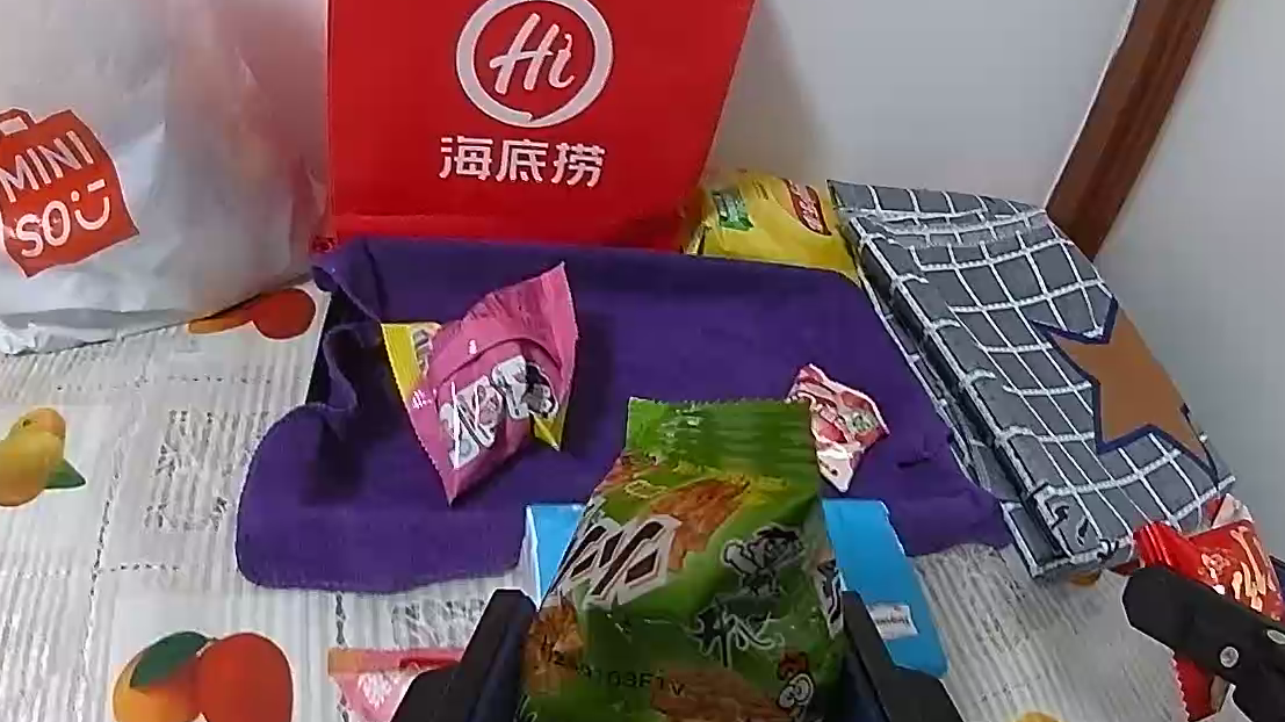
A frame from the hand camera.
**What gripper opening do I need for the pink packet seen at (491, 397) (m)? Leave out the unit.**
0.091

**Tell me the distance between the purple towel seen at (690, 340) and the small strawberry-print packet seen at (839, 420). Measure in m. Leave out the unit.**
0.110

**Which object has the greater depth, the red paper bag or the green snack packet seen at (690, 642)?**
red paper bag

